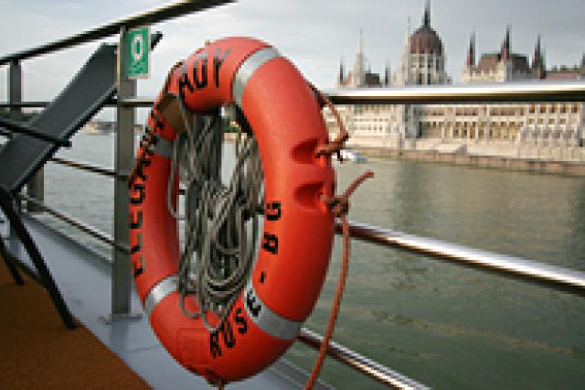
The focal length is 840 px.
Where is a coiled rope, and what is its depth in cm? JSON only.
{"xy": [215, 217], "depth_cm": 197.3}
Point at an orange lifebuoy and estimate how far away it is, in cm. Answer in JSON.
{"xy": [283, 211], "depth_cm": 174.0}
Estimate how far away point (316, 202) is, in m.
1.730
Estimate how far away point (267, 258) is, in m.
1.777
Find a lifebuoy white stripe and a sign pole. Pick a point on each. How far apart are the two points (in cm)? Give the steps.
Lifebuoy white stripe: pixel (269, 317), depth: about 178.1 cm
Sign pole: pixel (122, 190), depth: about 256.2 cm
Gap in the image plane: about 53.8 cm
Depth gap = 256.2 - 178.1 = 78.1 cm
Distance = sqrt(gap in the image plane^2 + depth gap^2) = sqrt(53.8^2 + 78.1^2) = 94.8 cm
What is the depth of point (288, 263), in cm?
173.7
